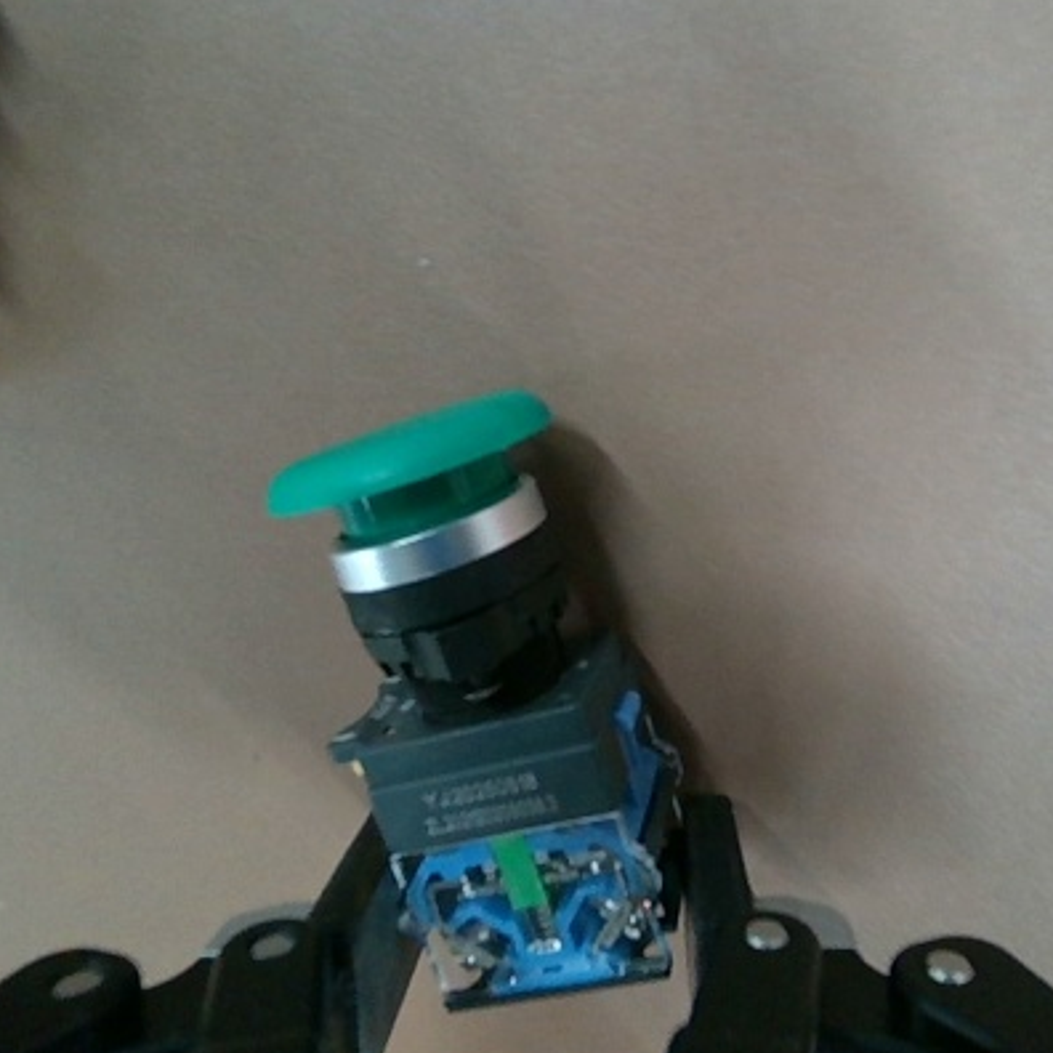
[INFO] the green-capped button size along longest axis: 3.1 centimetres
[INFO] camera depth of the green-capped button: 12.4 centimetres
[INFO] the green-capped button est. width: 1.3 centimetres
